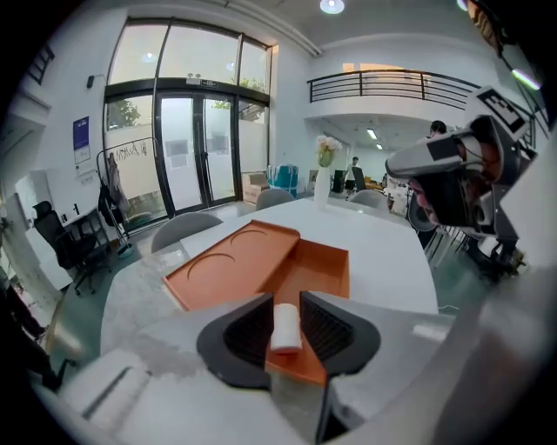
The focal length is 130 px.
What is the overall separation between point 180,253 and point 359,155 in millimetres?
7488

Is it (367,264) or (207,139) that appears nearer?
(367,264)

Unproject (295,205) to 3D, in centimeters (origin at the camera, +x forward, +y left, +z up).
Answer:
(69.8, -6.6, 11.2)

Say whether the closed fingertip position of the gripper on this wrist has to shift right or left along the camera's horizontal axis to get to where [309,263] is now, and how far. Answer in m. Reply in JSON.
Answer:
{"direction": "right", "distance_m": 0.051}

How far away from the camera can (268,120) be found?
8.936 feet

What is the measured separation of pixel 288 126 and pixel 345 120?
1.759 meters

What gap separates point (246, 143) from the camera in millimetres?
2659

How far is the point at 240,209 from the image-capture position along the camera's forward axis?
2650 mm

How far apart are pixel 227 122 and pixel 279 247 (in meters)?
3.138

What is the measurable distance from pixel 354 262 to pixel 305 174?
4.126 meters

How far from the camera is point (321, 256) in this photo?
274 mm

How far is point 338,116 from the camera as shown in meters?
2.582

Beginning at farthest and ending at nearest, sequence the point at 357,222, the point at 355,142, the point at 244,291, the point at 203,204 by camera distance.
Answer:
the point at 355,142
the point at 203,204
the point at 357,222
the point at 244,291

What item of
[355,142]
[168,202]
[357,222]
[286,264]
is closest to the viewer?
[286,264]

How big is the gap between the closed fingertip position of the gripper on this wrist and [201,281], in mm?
148

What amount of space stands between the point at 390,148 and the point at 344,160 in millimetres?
2231

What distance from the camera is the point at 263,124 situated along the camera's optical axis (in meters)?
2.727

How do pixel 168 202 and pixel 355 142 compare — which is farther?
pixel 355 142

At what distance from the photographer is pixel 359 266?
0.957 ft

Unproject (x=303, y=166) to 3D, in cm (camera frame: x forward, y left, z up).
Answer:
(382.2, -62.3, 185.6)

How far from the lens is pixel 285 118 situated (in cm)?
272.6

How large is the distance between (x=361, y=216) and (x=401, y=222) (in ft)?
0.810

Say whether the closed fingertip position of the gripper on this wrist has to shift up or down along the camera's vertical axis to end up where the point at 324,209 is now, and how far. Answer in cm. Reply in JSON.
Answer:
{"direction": "up", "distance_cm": 13.6}

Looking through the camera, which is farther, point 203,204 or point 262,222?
point 203,204

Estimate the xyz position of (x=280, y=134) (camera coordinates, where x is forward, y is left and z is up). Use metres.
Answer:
(2.843, 0.060, 2.273)

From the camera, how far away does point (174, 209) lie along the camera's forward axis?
81.46 inches

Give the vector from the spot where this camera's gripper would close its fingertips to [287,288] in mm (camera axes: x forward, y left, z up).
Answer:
(123, 0, -65)
